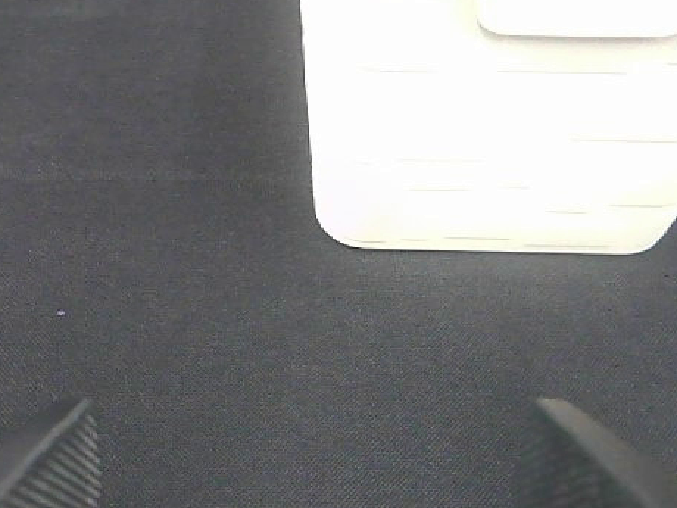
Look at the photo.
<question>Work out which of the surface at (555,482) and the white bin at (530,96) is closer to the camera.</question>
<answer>surface at (555,482)</answer>
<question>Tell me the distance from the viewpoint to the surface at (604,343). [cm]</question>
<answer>41.8</answer>
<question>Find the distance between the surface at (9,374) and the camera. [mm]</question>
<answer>392</answer>
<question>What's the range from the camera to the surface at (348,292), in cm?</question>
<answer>43.4</answer>
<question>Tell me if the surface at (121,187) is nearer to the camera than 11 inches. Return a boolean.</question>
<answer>false</answer>
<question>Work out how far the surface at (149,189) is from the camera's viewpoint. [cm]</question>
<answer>48.1</answer>
